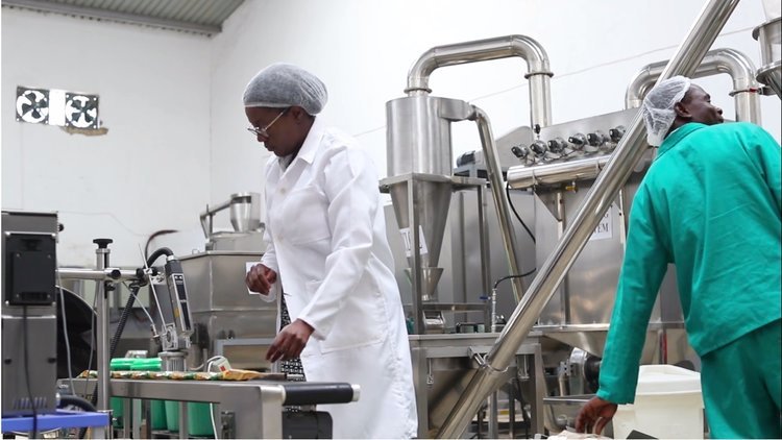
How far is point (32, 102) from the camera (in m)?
8.172
